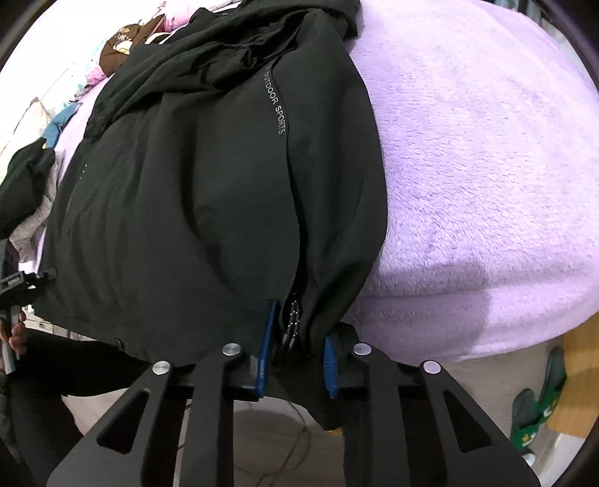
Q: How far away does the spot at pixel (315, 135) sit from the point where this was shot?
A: About 11.6 centimeters.
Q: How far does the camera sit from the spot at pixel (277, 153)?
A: Roughly 12.4 centimeters.
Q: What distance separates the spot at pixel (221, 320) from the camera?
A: About 12.6 centimeters.
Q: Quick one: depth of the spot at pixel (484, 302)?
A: Maybe 9.2 centimeters.
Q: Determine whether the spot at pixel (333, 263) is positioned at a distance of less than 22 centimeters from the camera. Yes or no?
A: yes
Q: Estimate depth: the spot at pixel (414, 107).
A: Approximately 12.1 centimeters.
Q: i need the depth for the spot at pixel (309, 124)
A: The camera is 11.8 centimeters from the spot at pixel (309, 124).
